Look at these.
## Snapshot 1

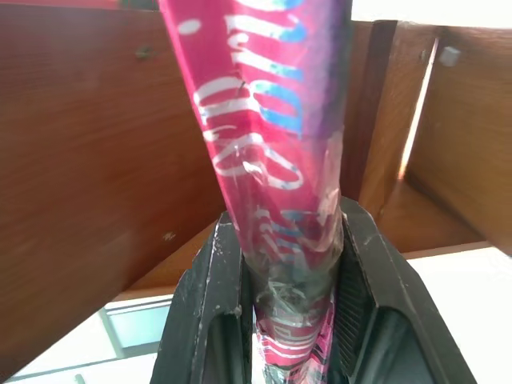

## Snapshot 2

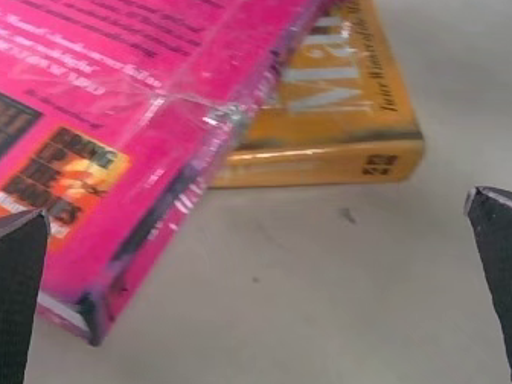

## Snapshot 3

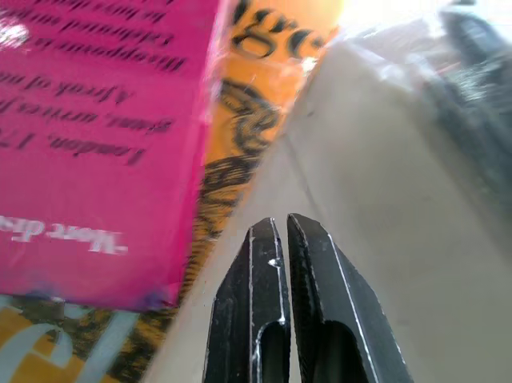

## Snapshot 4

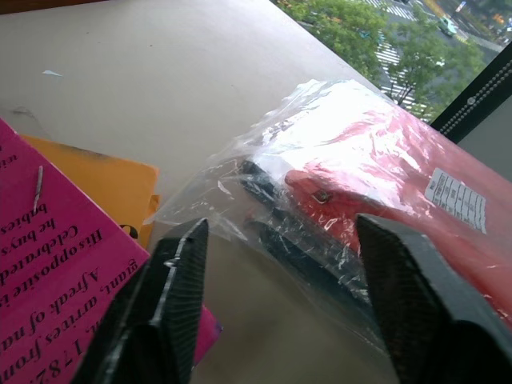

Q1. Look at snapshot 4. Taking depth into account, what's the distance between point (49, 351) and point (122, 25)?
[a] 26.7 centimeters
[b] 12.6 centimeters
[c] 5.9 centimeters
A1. a

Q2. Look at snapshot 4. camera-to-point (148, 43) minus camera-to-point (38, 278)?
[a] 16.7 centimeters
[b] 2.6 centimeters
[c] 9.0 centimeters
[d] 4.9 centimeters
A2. a

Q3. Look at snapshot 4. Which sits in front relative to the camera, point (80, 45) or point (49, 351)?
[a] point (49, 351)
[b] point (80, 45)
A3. a

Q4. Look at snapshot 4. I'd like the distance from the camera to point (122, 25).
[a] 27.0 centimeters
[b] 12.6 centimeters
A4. a

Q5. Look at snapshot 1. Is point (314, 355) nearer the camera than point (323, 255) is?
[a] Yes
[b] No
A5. b

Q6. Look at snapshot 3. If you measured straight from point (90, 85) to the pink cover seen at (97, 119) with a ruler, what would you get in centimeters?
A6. 1.1 centimeters

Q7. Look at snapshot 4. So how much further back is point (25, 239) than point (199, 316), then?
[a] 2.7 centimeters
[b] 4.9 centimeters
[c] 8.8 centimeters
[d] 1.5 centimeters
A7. a

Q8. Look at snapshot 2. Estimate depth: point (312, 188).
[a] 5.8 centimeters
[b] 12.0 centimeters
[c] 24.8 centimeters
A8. c

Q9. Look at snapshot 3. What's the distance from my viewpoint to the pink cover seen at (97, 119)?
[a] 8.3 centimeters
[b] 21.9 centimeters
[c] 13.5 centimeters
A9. a

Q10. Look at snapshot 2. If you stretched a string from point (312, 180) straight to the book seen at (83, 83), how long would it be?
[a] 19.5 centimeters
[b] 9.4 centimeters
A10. b

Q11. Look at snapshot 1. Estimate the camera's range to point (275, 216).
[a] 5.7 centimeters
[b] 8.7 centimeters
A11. a

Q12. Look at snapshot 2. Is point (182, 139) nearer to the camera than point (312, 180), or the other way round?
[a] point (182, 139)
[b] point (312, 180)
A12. a

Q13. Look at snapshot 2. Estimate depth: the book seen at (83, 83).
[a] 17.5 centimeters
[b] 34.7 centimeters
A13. a

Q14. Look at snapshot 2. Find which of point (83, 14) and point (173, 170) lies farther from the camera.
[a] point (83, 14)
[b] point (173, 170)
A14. a

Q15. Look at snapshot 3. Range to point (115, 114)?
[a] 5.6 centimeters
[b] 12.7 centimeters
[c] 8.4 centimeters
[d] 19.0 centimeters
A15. c

